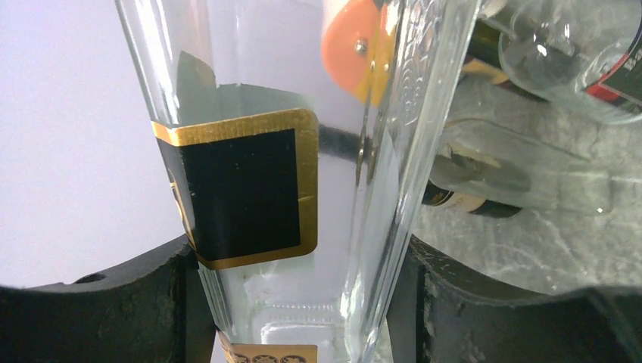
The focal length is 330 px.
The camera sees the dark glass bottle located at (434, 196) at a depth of 354 millimetres.
